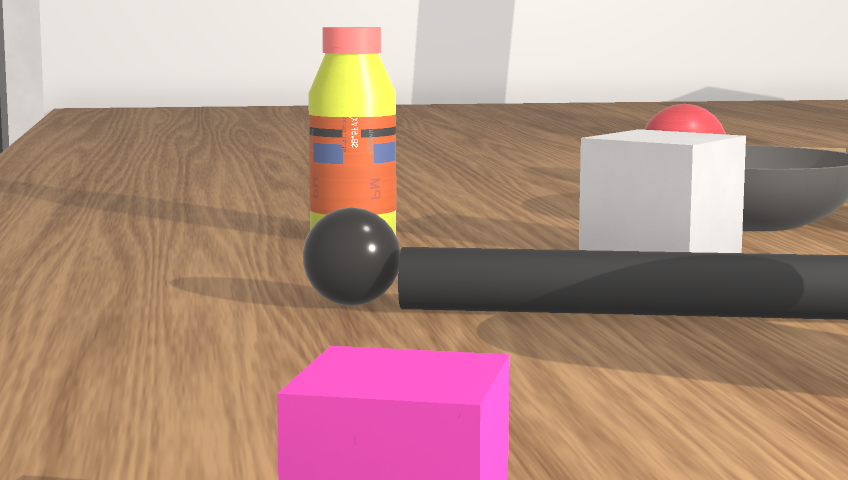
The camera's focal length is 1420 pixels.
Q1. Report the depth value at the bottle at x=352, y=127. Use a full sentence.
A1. The distance between the lens and the bottle at x=352, y=127 is 716 millimeters.

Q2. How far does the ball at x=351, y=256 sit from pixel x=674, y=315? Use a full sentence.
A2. The distance from pixel x=674, y=315 to the ball at x=351, y=256 is 129 millimeters.

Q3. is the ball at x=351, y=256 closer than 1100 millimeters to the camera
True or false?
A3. true

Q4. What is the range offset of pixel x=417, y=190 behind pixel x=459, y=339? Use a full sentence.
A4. Behind pixel x=459, y=339, at a greater camera distance, sits pixel x=417, y=190, by 414 millimeters.

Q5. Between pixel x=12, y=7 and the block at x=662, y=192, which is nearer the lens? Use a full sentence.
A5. Weighing the block at x=662, y=192 against pixel x=12, y=7 for camera distance, the nearer is the block at x=662, y=192.

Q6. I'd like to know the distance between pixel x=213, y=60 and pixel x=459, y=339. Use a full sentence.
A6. The vector from pixel x=213, y=60 to pixel x=459, y=339 has a length of 1210 millimeters.

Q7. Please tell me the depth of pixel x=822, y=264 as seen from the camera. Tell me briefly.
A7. Looking through the camera, pixel x=822, y=264 is about 543 millimeters away.

